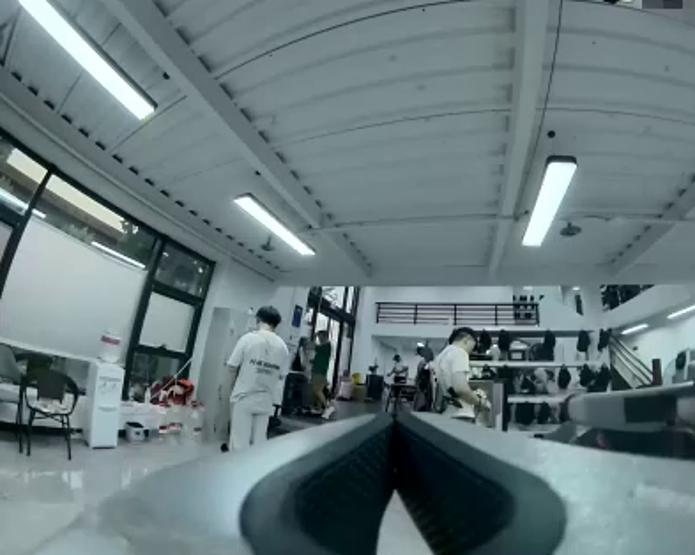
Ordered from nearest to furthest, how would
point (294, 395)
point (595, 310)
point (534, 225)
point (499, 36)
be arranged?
point (499, 36) → point (534, 225) → point (595, 310) → point (294, 395)

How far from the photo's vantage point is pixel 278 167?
2.166m

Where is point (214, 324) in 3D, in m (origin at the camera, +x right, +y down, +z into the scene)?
(-1.858, 0.651, 3.576)

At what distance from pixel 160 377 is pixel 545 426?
4.751 m

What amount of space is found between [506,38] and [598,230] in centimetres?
247.2

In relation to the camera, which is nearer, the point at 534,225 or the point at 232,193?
the point at 534,225

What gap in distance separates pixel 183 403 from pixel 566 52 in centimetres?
488.2

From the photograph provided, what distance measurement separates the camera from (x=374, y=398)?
5.554 meters

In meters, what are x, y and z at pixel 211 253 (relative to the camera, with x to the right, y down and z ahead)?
(-2.054, -0.352, 3.858)

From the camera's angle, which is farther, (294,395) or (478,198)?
(294,395)

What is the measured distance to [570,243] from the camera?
2.549 meters

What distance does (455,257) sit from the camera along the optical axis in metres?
3.452

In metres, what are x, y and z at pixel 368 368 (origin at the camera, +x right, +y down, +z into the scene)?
(0.410, 1.867, 5.278)

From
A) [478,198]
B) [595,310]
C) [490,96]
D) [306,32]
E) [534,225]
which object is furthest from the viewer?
[595,310]

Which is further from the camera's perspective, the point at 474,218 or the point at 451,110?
the point at 474,218

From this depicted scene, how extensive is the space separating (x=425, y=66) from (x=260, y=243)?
10.830 feet

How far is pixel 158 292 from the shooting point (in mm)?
3217

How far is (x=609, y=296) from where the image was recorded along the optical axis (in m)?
4.408

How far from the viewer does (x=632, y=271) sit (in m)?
2.442

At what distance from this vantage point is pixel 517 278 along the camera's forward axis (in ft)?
10.659

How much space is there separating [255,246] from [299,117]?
268.3 centimetres

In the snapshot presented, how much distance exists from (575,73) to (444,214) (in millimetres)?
1734

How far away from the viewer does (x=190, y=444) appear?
271.8 centimetres
